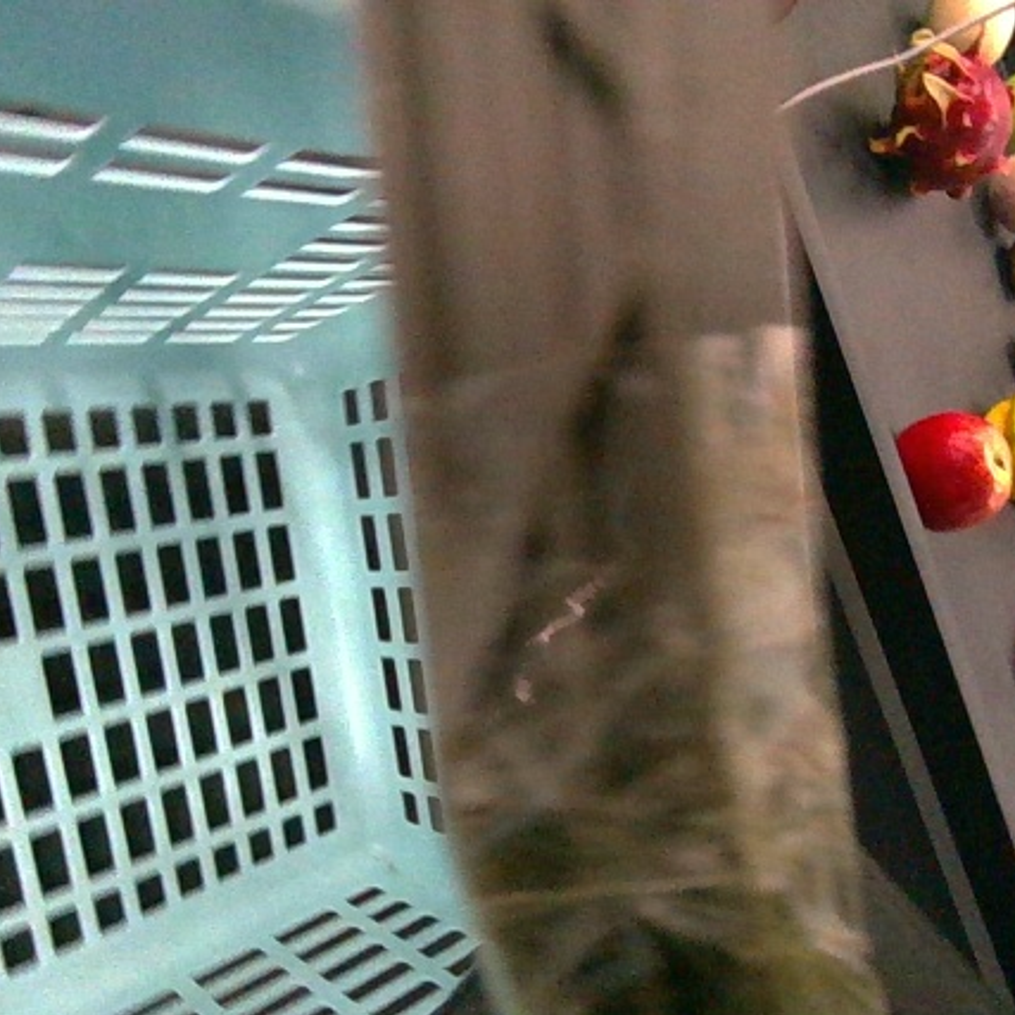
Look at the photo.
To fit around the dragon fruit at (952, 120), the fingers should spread 10 centimetres.
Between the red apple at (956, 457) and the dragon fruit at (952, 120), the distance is 29 centimetres.
